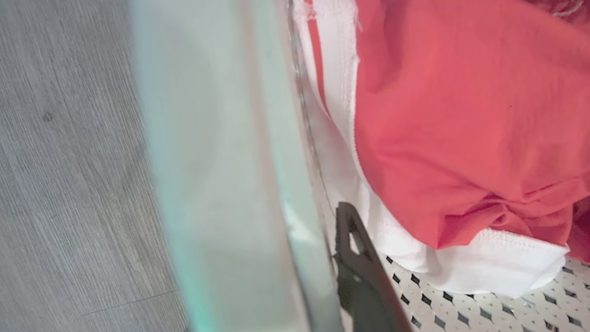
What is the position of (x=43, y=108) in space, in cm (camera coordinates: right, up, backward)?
(-26.6, 6.1, -37.6)

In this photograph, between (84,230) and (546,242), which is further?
(84,230)

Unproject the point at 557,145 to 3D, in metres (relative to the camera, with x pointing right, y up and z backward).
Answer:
(0.109, 0.009, -0.123)

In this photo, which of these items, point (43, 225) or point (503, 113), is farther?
point (43, 225)

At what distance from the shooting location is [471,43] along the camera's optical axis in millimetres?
115

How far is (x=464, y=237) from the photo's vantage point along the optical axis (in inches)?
5.83

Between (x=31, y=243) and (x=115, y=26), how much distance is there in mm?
268

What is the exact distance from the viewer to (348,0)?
111 millimetres

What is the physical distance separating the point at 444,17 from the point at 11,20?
1.423ft

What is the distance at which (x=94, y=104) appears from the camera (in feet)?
1.235

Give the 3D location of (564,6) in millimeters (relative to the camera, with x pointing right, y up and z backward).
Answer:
(105, 63, -115)

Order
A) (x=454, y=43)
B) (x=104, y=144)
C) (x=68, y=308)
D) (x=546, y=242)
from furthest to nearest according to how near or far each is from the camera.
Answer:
(x=68, y=308), (x=104, y=144), (x=546, y=242), (x=454, y=43)

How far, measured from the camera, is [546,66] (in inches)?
4.52

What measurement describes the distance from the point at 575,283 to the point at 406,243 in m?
0.104

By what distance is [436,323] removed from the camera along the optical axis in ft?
0.514

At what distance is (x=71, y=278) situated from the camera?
41.7 cm

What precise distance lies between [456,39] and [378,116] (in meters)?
0.042

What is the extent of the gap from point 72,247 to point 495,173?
0.451 metres

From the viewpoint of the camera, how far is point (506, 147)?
12.6 centimetres

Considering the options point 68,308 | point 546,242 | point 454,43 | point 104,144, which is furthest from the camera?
point 68,308

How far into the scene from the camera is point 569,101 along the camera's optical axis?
11.7 cm

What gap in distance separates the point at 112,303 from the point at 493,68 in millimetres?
476
